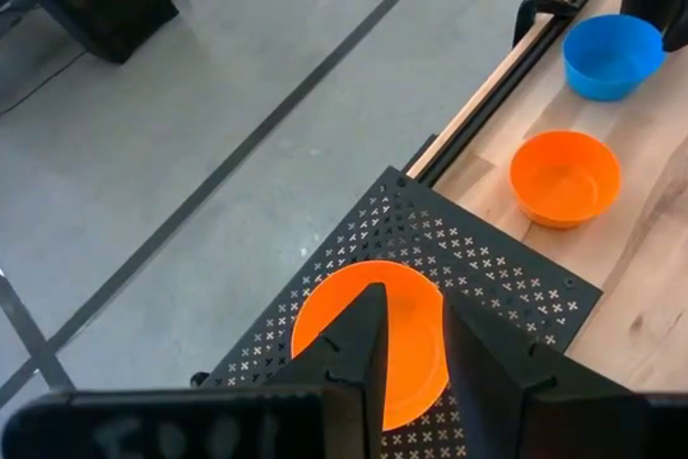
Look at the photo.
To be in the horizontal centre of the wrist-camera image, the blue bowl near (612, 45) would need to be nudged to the left.
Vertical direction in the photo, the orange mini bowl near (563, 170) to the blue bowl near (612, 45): up.
